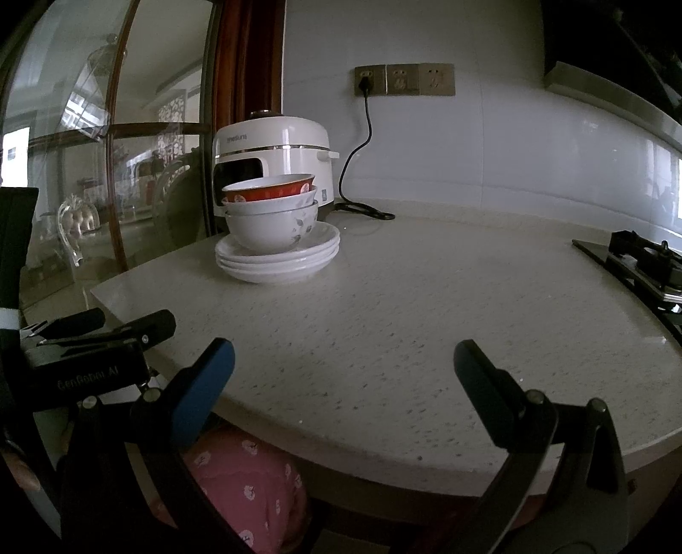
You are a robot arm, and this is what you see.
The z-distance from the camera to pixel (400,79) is 489 mm.
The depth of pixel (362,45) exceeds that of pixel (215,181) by 87 mm.
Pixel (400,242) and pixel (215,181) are 328 mm apart.
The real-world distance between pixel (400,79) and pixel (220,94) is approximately 448 mm.
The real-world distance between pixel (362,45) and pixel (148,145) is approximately 578 mm.
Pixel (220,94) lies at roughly 507 mm from the camera.
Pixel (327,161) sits 492 mm from the camera.
